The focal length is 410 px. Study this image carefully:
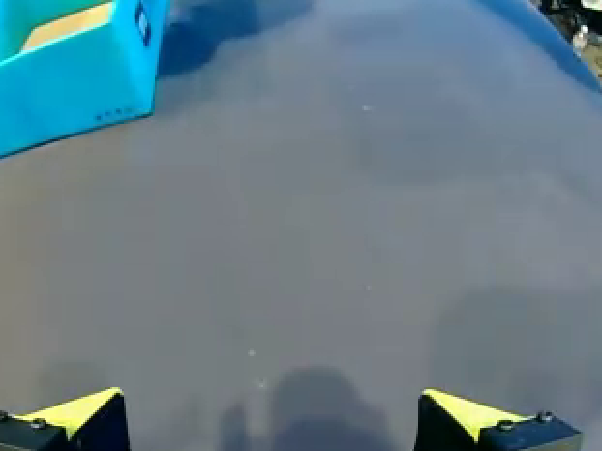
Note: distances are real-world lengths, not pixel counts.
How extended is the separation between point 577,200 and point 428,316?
231 mm

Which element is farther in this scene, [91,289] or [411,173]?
[411,173]

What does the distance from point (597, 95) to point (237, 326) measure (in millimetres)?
576

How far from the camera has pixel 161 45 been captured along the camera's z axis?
0.535 m

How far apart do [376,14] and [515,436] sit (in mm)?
602

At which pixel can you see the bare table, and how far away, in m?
(395, 155), 0.410 m

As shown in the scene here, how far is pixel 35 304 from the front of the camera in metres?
0.340

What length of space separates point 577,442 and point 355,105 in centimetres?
42.3

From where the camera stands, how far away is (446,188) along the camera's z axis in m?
0.387

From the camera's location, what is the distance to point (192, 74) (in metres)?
0.492

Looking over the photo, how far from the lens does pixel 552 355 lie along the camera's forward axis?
299 mm

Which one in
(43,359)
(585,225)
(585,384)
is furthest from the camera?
(585,225)

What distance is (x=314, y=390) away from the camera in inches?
11.78

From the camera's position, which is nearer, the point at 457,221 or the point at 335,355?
the point at 335,355

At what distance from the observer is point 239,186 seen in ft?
1.303

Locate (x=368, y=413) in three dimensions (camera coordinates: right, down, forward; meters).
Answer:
(0.054, 0.143, 0.288)

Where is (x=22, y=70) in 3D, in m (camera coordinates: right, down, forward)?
(-0.298, -0.173, 0.346)

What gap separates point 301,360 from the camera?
0.311 m
